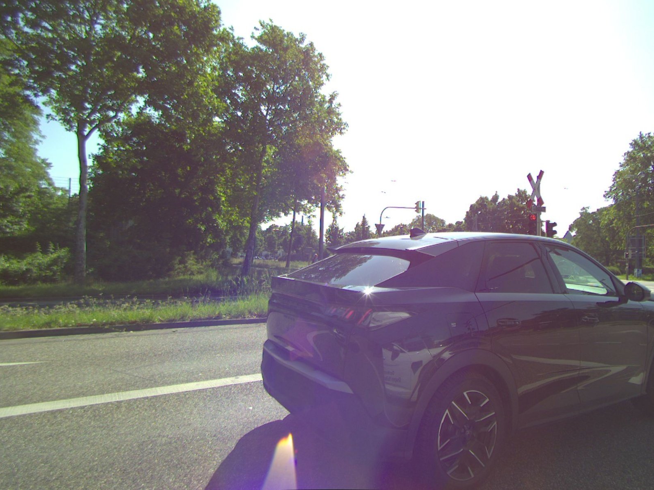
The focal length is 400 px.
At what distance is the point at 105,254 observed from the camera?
21281 mm

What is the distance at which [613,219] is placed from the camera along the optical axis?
52.7m

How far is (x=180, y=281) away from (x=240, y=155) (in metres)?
6.55

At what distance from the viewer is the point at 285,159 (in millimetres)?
21552

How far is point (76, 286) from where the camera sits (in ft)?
47.2

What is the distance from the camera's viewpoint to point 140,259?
20.8 m

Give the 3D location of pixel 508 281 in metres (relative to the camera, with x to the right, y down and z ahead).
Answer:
(1.48, 0.29, 3.26)

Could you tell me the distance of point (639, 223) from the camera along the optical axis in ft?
157

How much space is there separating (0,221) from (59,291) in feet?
17.5

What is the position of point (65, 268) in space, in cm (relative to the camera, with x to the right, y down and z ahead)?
(-1152, 99, 1790)

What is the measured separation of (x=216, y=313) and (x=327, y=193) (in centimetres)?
3114

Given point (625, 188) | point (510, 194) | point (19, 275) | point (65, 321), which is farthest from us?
point (510, 194)

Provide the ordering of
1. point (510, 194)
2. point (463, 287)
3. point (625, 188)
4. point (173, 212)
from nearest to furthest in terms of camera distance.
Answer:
point (463, 287) → point (173, 212) → point (625, 188) → point (510, 194)

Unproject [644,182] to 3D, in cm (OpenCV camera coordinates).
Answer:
(3945, -745, 4930)

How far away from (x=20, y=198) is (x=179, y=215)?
9.22 meters

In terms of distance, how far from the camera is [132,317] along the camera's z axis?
290 inches

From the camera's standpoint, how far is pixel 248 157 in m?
19.5

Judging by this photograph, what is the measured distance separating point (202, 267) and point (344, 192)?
1797 centimetres

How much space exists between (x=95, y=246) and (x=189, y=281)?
8.53 metres

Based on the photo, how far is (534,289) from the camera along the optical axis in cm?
300

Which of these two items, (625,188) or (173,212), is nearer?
(173,212)

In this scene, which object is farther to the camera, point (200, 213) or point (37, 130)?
point (200, 213)

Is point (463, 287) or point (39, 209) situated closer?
point (463, 287)
